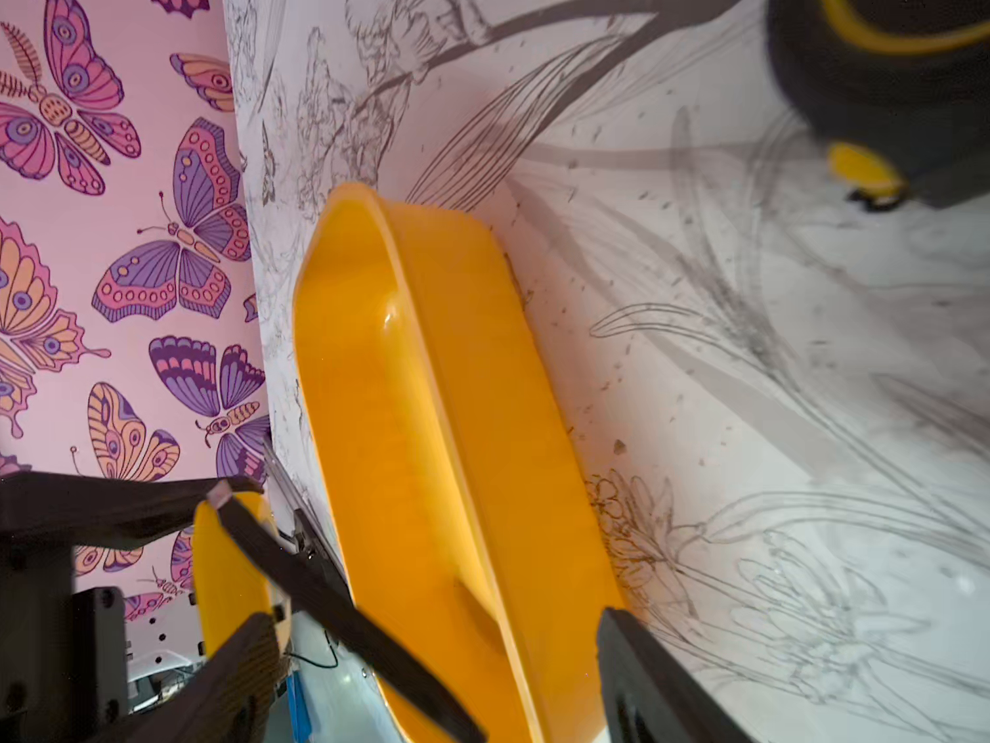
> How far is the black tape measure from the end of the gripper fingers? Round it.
0.12 m.
